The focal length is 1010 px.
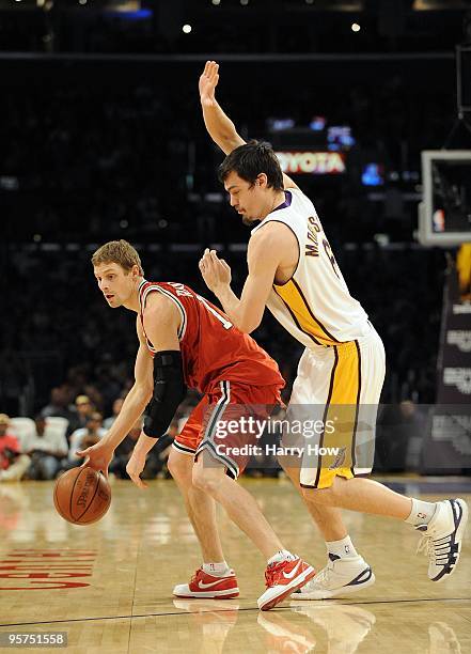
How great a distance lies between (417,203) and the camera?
65.9ft

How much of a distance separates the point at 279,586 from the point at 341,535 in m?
0.63

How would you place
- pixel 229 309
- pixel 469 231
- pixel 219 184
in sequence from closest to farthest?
pixel 229 309, pixel 469 231, pixel 219 184

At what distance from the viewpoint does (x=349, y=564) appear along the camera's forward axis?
15.7 ft

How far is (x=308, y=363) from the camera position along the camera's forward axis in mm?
4707

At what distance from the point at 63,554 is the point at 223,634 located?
8.99 feet

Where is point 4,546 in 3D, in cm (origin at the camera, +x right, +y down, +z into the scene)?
(-156, 148, 679)

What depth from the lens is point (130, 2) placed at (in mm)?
14742

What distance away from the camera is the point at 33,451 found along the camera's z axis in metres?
13.8

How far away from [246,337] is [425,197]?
719cm

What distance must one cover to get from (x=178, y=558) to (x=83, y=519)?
1432mm

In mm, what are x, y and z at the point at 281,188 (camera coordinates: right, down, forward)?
(212, -639, 4652)

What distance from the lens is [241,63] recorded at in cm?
1966

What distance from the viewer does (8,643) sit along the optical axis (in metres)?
3.67

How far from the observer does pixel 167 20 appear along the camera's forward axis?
1784cm

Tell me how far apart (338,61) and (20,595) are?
53.5ft

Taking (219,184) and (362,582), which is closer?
(362,582)

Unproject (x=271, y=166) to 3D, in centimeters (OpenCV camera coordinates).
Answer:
(16, -73, 455)

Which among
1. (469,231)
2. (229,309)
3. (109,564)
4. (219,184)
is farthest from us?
(219,184)

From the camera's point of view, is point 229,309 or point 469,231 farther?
point 469,231

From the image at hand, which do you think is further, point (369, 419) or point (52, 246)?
point (52, 246)

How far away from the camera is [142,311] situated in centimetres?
484

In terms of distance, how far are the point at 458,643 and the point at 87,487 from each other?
2025mm
